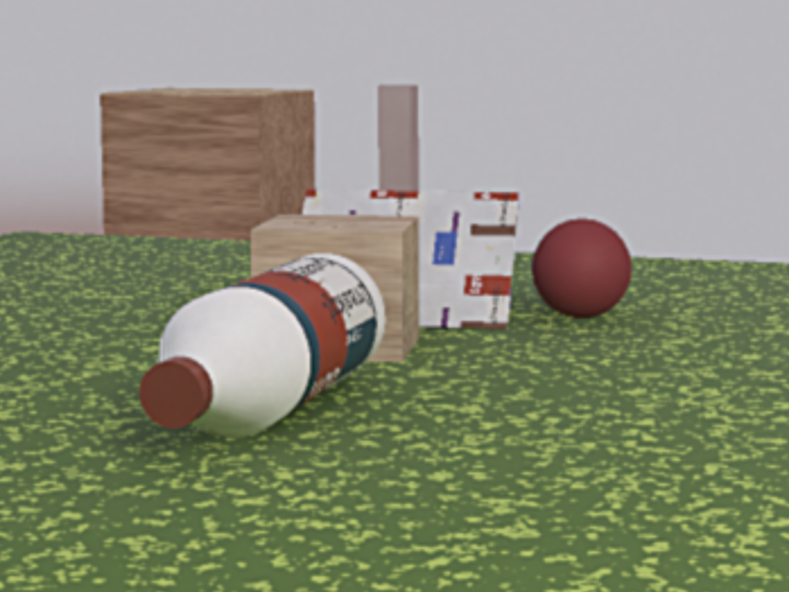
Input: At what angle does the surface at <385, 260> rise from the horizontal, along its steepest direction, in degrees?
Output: 90
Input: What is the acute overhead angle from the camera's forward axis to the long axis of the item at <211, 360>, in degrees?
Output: 17
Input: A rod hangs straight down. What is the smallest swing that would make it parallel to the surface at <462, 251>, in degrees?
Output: 35
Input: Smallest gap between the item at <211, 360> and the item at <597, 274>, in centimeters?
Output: 20.3
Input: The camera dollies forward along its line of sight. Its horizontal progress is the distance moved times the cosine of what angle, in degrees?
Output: 9
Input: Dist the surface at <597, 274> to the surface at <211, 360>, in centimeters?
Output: 39.7
